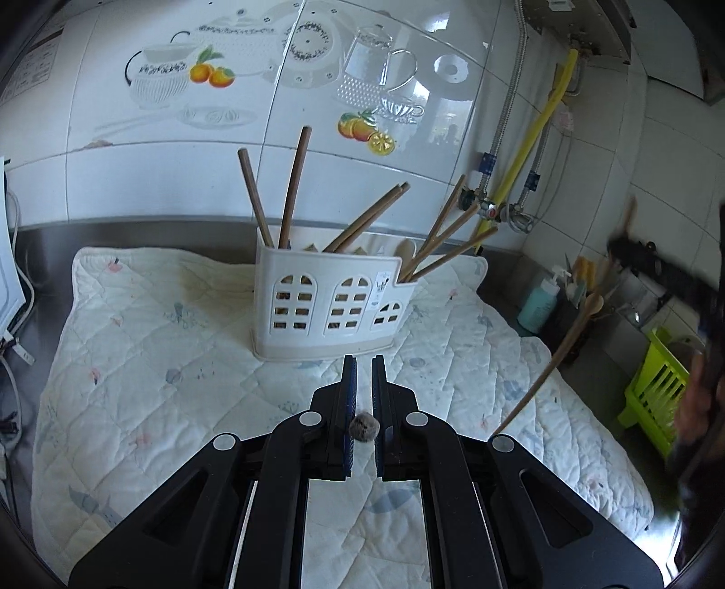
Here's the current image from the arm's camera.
I'd like the distance from the camera to pixel (408, 223). No need to be exact. approx. 49cm
Tell me the distance from the viewpoint to pixel (236, 298). No need to be exact. approx. 38cm
Which is the closer of the two, pixel (252, 341) or pixel (357, 142)? pixel (252, 341)
how far away is pixel (507, 100) from the camera in this shot
No need to be exact. approx. 36cm
What's the range from the camera to pixel (422, 379)? No need to be exact. approx. 35cm
